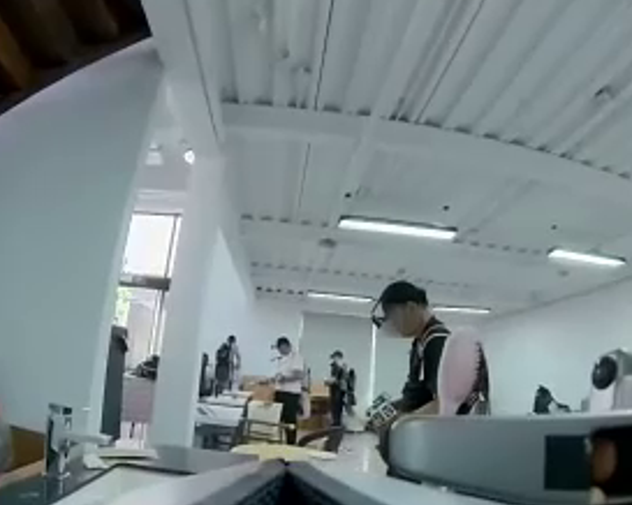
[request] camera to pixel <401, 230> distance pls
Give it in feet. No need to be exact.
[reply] 11
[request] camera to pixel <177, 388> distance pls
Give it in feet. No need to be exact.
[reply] 7
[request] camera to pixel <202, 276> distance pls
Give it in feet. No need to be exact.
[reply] 7
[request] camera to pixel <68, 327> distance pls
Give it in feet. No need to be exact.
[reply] 4
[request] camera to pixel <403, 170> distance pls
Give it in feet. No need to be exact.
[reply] 10
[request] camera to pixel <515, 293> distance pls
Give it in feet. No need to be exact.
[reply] 16
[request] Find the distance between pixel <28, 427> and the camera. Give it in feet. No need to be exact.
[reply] 4
